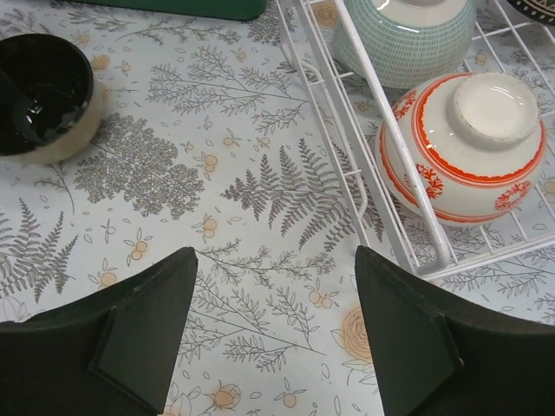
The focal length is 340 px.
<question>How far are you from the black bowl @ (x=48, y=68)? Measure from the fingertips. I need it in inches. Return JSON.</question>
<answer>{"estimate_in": 11.4}</answer>
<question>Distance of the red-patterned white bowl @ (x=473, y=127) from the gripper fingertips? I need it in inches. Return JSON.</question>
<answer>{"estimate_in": 5.4}</answer>
